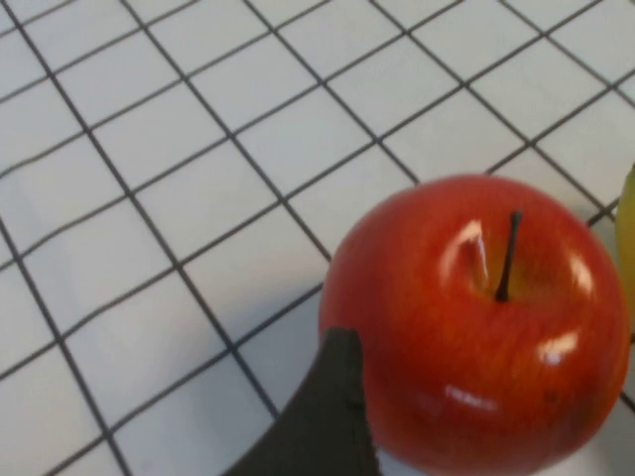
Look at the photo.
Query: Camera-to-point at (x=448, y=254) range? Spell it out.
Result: Fifteen centimetres
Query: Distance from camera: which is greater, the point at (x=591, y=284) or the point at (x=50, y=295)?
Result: The point at (x=50, y=295)
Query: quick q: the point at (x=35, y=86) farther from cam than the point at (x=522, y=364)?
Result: Yes
